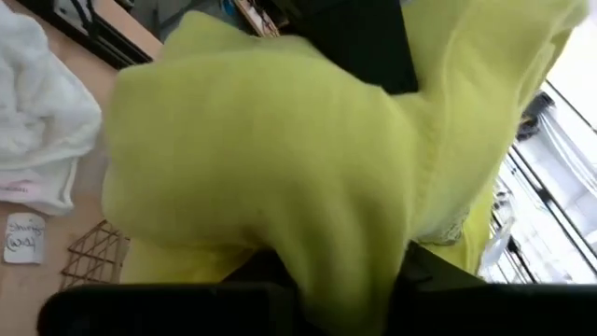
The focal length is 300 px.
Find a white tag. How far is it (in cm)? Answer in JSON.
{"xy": [23, 237], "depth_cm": 29.3}
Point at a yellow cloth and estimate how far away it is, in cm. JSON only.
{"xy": [345, 272], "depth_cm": 6.5}
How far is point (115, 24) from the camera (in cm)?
55.4
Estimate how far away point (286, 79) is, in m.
0.064
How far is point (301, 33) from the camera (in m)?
0.087
